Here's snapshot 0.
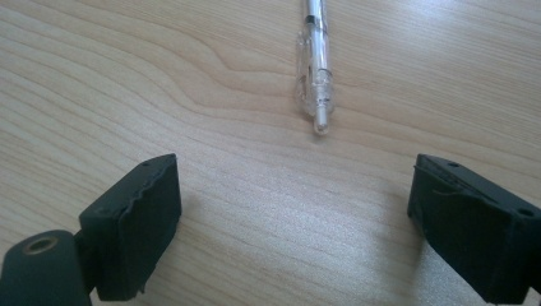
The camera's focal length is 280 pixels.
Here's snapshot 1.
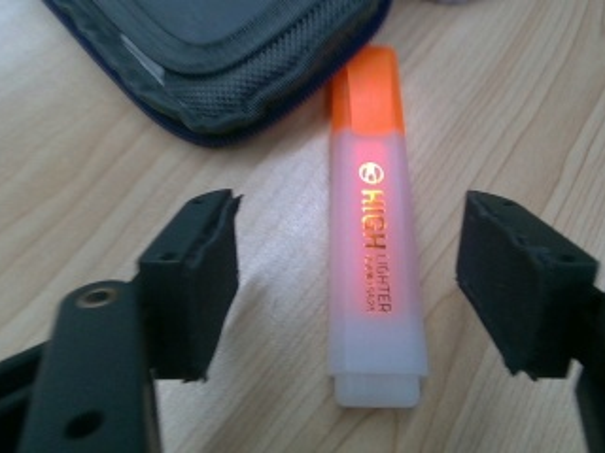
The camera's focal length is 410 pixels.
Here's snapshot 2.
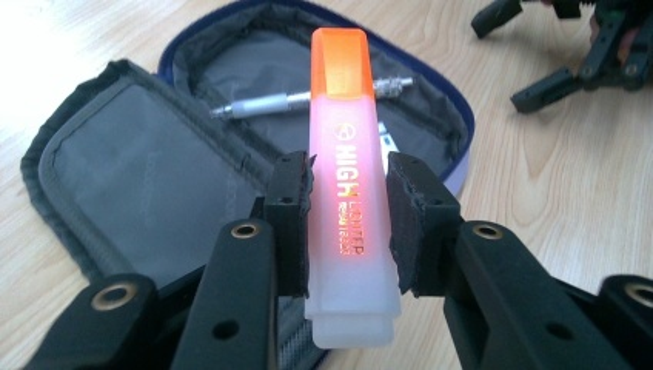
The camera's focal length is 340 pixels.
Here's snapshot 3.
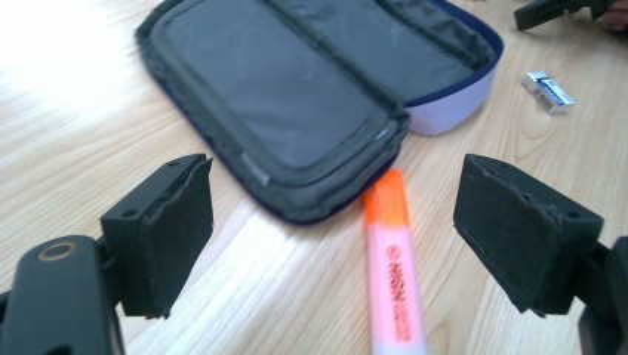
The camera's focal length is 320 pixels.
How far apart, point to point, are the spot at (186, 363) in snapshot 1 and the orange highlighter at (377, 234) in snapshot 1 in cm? 6.1
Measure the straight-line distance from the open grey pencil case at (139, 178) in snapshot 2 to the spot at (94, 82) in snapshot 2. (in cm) 7.9
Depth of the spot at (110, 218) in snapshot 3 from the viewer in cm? 6.9
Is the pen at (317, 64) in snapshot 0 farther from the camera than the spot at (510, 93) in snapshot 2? no
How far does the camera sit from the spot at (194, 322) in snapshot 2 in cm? 5.1
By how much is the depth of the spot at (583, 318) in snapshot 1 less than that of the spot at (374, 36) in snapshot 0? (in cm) 7.5
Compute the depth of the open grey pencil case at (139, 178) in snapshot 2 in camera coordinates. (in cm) 19.1
